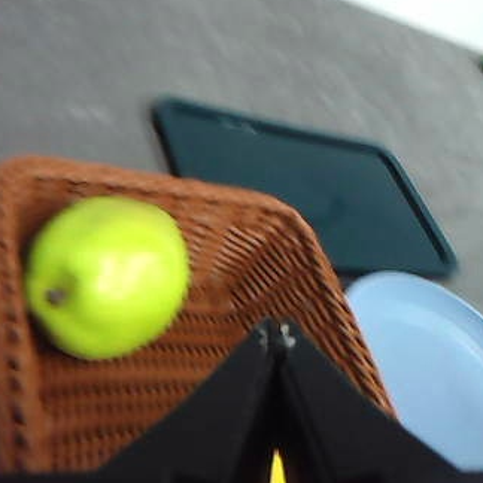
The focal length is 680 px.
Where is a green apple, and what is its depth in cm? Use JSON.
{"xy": [108, 263], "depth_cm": 28.6}
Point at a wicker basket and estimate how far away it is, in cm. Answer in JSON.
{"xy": [64, 412], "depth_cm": 30.3}
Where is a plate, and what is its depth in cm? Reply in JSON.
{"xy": [462, 386], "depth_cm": 49.7}
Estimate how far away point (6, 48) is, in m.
0.476
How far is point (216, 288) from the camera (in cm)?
41.1
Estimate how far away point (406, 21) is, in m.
1.029
